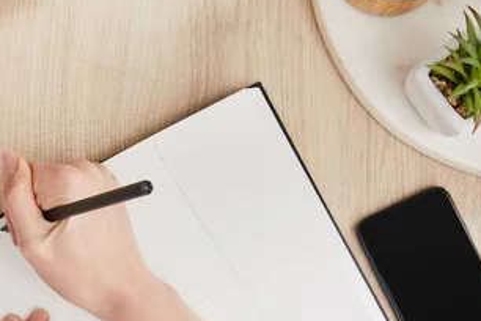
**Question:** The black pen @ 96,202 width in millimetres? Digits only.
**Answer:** 8

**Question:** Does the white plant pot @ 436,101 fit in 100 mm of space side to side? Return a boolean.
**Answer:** True

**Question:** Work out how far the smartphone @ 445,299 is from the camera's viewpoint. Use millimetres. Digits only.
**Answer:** 761

